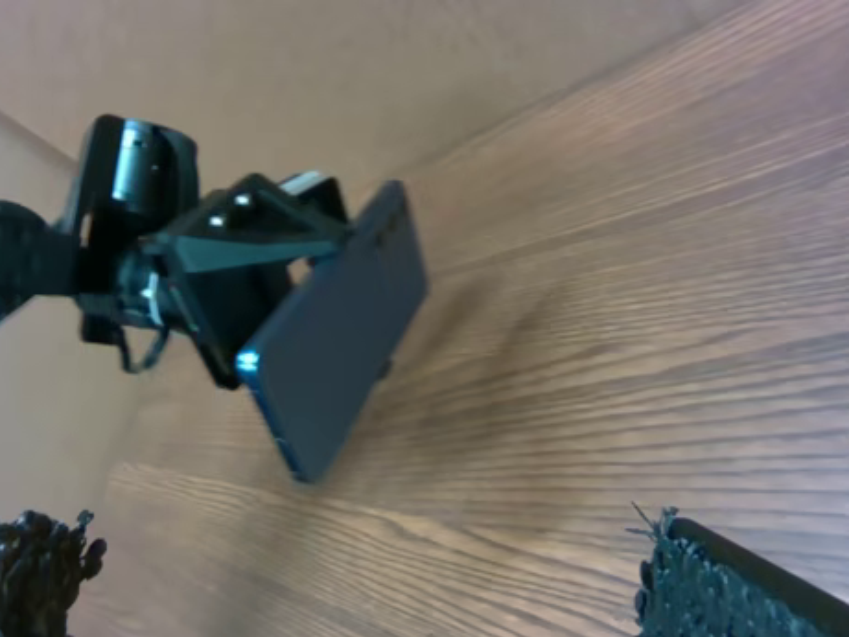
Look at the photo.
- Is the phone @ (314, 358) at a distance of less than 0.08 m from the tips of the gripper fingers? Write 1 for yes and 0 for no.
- 0
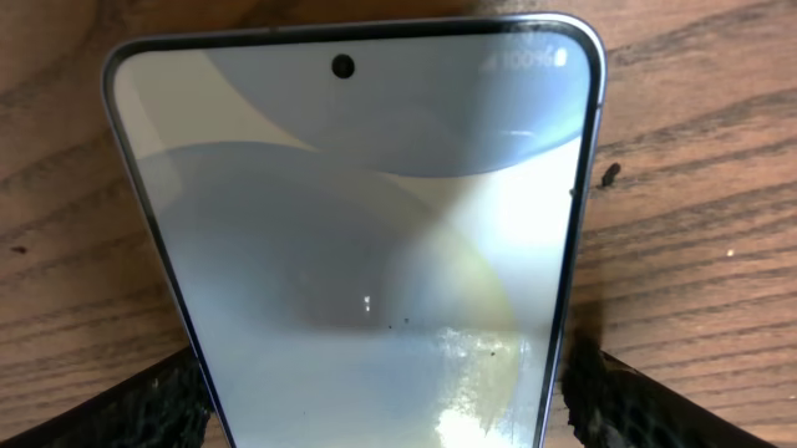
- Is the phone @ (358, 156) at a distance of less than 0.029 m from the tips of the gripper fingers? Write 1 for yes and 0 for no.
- 0
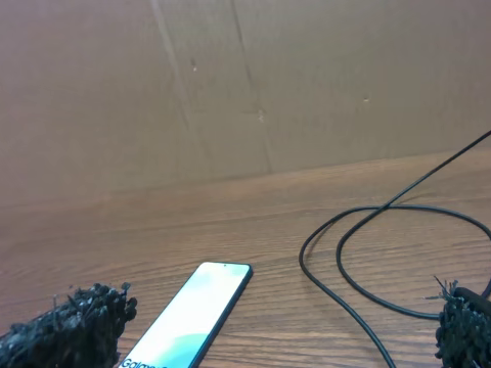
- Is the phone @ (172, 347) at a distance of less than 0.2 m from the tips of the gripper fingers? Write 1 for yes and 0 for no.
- 0
